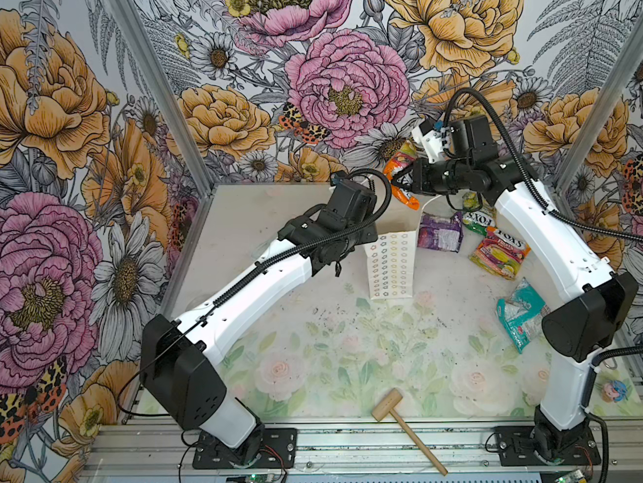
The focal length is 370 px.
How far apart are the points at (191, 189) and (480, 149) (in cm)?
94.9
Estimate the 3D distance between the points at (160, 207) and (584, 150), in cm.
124.8
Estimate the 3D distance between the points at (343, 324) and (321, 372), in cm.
12.6
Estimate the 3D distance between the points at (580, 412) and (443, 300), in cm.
40.0
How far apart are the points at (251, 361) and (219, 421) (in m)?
0.317
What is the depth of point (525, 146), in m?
1.173
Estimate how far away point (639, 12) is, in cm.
86.7
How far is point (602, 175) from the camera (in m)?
1.074
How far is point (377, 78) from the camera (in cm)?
99.6
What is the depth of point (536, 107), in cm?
105.8
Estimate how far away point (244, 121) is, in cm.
109.0
